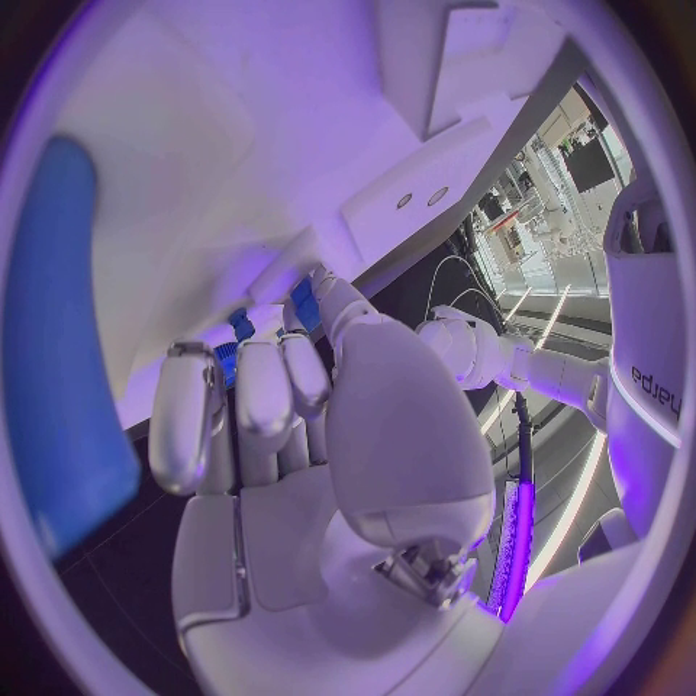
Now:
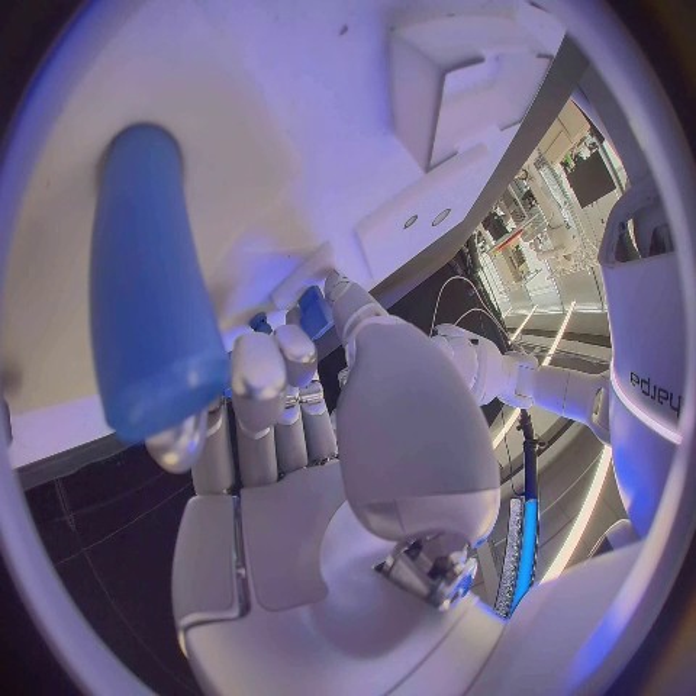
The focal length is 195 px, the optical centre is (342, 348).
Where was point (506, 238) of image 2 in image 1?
[502, 219]
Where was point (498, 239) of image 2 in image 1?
[493, 220]
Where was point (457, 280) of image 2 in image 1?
[453, 260]
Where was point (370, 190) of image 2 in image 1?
[356, 165]
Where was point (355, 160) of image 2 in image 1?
[336, 129]
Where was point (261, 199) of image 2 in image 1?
[220, 185]
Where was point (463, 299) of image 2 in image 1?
[459, 280]
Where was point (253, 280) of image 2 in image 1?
[225, 276]
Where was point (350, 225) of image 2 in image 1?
[334, 206]
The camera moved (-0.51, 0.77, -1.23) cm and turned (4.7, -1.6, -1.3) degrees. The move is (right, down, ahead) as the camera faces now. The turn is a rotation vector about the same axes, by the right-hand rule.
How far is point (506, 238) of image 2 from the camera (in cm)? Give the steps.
Same point in image 1: (502, 219)
Lens distortion: too large to triangulate
Estimated depth ~ 192.3 cm
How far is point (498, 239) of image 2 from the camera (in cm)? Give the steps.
Same point in image 1: (493, 220)
Lens distortion: too large to triangulate
Estimated depth ~ 204.6 cm
